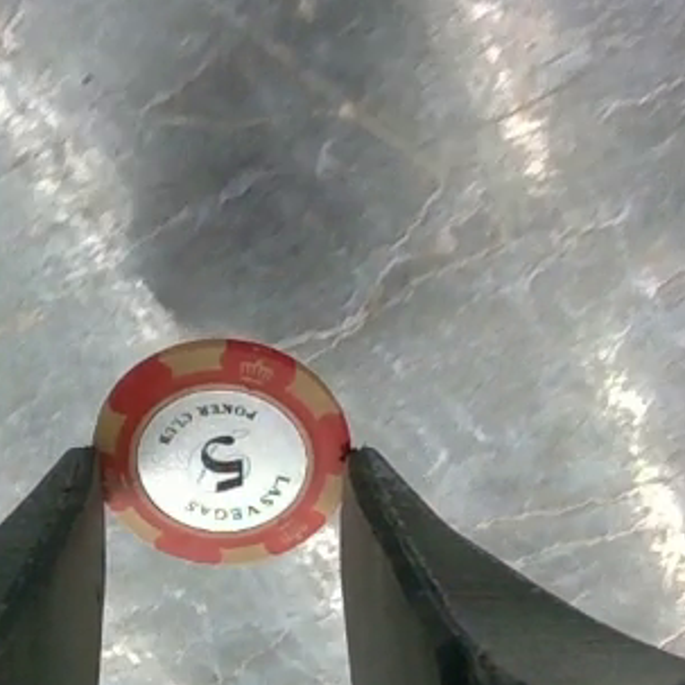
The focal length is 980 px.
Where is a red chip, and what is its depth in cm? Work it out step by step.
Position in the image: (218, 426)
Edge pixels: (100, 452), (347, 452)
Apparent size = 347 - 100 = 247 px
Physical size ≈ 3.7 cm
Distance = focal length × physical size / apparent size = 980 × 3.7 / 247 = 14.7 cm
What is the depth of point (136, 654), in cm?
23.0
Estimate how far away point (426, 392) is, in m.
0.18
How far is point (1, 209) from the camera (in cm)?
15.7
